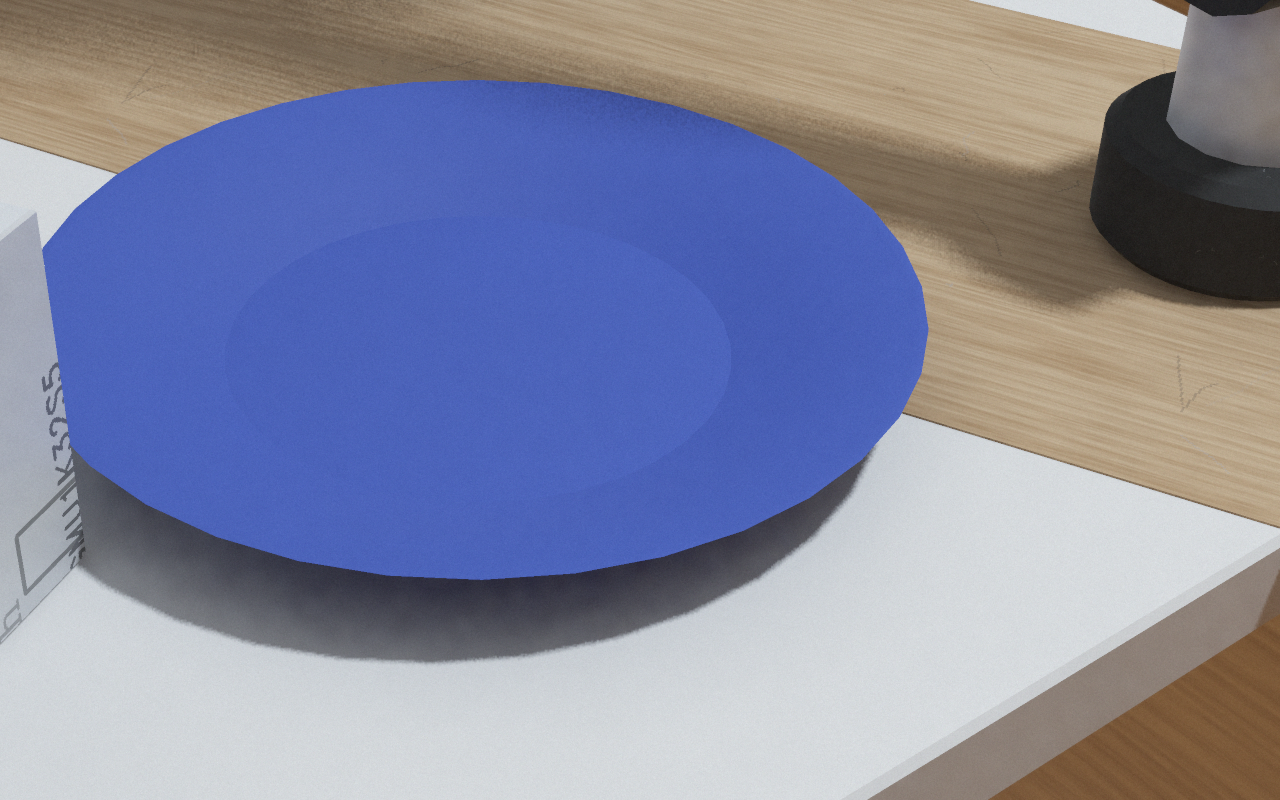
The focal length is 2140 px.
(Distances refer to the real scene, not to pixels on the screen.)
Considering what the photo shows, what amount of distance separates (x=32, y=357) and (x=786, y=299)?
0.205 m

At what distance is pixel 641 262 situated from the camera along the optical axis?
0.589 metres

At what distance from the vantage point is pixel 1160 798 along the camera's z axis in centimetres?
137.2

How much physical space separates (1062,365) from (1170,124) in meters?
0.086

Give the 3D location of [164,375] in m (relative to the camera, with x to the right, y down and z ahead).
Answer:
(-0.117, -0.006, 0.527)

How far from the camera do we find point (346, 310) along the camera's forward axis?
564 millimetres

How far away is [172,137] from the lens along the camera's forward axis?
2.111 feet

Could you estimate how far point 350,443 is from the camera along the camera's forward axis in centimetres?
51.7

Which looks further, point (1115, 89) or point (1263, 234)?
point (1115, 89)

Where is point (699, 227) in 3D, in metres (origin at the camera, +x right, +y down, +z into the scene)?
(0.017, -0.048, 0.595)

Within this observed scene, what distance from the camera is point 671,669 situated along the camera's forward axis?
464 millimetres

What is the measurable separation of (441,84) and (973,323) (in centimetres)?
17.3

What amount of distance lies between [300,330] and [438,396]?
4.7cm

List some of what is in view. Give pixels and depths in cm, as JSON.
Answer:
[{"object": "plate", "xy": [478, 329], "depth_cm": 55.9}]

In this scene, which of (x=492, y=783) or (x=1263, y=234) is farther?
(x=1263, y=234)

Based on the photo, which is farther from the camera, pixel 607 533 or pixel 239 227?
pixel 239 227

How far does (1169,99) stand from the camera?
0.613m

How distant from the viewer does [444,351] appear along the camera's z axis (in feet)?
1.805
